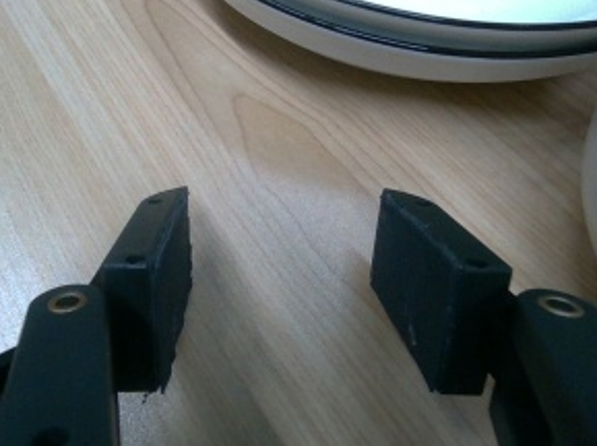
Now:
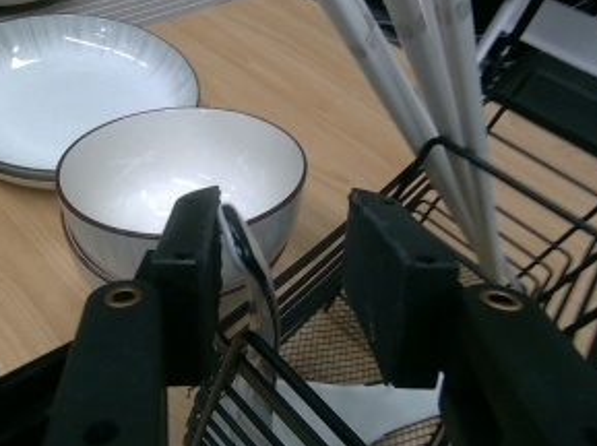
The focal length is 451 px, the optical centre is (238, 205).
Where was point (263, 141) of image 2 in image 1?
out of view
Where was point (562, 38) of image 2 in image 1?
out of view
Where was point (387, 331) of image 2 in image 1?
on the gripper
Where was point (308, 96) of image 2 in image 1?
out of view
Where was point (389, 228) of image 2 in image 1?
on the gripper
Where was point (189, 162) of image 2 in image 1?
out of view
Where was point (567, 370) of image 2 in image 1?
on the gripper
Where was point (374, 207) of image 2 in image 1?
on the gripper
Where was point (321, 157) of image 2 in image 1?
out of view
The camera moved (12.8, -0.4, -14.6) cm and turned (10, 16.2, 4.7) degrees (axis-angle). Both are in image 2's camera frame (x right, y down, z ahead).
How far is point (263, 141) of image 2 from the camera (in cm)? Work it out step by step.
In image 1: out of view, so can't triangulate
Estimated depth ≈ 23.8 cm
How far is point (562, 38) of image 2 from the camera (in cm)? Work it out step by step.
In image 1: out of view, so can't triangulate
Estimated depth ≈ 156.5 cm
